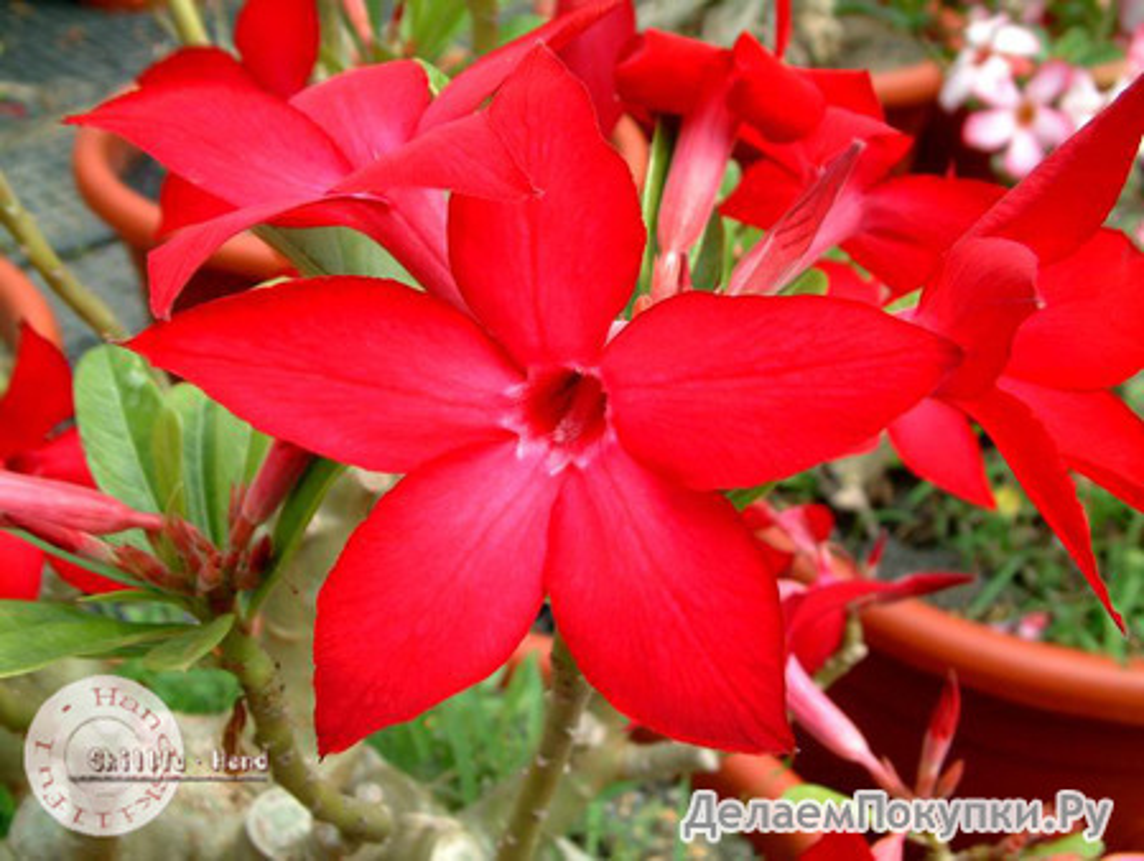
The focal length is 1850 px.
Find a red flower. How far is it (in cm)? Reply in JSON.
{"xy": [554, 447], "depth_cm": 17.0}
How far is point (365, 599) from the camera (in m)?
0.158
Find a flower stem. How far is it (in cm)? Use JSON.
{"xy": [289, 750], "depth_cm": 21.0}
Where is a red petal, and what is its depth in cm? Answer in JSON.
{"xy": [345, 370], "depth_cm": 15.9}
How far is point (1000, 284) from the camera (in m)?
0.156
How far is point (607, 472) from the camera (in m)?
0.166
